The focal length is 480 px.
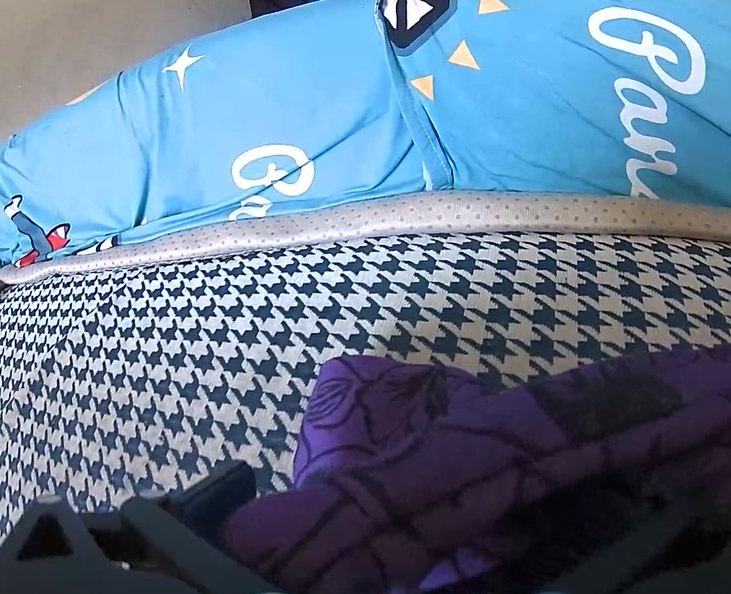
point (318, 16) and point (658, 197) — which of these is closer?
point (658, 197)

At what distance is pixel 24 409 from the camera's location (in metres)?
0.307

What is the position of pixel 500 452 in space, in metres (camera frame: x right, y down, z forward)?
(0.037, 0.043, 0.124)

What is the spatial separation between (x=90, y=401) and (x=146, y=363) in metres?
0.053

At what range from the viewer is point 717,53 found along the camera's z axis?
0.742ft

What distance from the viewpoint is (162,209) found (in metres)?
0.427

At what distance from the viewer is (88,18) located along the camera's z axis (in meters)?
0.995

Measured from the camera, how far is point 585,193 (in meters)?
0.296

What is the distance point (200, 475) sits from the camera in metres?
0.226

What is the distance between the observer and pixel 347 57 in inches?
12.36

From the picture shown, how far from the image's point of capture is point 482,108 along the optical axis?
0.984 ft

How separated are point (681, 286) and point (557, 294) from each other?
0.247ft

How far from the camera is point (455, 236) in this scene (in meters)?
0.320

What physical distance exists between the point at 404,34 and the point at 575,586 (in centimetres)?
32.7

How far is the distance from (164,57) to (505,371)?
1.297 feet

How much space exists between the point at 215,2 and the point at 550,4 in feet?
4.722

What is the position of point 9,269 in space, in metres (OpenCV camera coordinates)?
(-0.489, -0.054, 0.521)

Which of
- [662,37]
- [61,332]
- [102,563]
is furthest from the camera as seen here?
[61,332]

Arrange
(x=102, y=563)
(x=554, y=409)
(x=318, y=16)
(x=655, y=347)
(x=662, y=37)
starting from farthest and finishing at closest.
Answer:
(x=318, y=16), (x=662, y=37), (x=655, y=347), (x=554, y=409), (x=102, y=563)

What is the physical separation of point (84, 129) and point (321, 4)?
278mm

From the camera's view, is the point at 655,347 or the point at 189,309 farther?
the point at 189,309

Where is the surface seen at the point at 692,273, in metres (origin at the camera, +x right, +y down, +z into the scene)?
(0.191, -0.019, 0.234)
